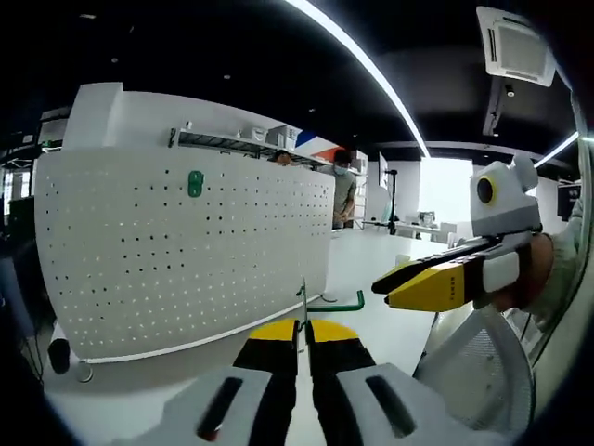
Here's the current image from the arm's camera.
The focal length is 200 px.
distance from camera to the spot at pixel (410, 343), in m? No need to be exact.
0.34 m.

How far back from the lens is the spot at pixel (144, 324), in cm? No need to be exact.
I'd say 23 cm.

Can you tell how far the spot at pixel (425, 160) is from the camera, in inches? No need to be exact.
Approximately 178 in.

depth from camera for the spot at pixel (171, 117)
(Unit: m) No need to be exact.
Estimated at 1.97 m.

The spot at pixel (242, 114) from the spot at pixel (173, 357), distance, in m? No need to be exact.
Straight line: 3.36 m.

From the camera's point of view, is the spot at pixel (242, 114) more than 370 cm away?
no

